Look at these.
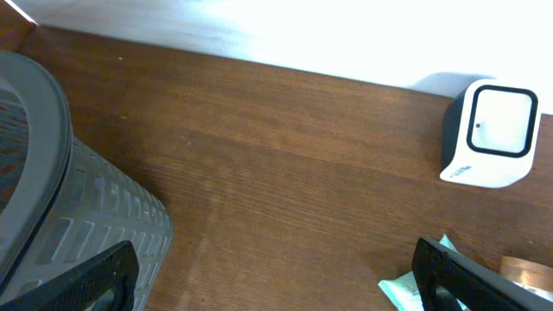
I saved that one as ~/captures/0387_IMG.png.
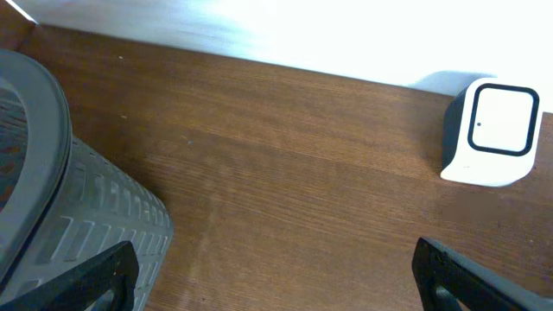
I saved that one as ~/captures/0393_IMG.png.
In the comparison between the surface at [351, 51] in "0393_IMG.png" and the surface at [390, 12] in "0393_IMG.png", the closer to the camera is the surface at [390, 12] in "0393_IMG.png".
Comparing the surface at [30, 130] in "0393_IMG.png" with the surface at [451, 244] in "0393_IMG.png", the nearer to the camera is the surface at [30, 130] in "0393_IMG.png".
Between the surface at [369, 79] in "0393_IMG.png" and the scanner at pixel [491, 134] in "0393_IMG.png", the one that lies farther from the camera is the surface at [369, 79] in "0393_IMG.png".
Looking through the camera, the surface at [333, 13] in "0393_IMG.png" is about 368 mm away.
